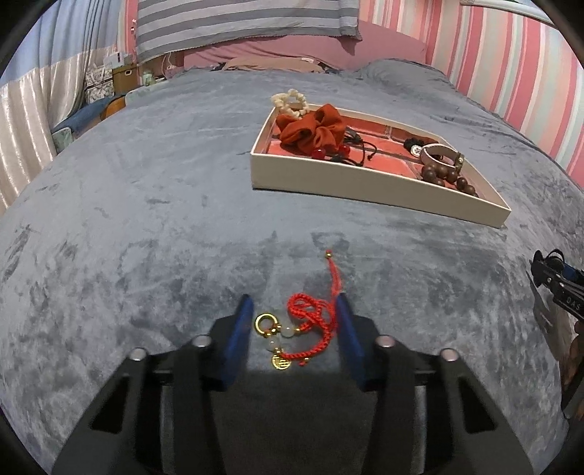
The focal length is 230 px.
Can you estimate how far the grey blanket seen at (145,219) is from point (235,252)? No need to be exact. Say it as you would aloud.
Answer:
nine centimetres
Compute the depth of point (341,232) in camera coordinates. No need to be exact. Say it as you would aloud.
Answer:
seventeen centimetres
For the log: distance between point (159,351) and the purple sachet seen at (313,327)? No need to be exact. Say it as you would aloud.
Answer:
not in frame
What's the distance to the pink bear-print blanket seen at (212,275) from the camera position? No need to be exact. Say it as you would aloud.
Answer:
not in view
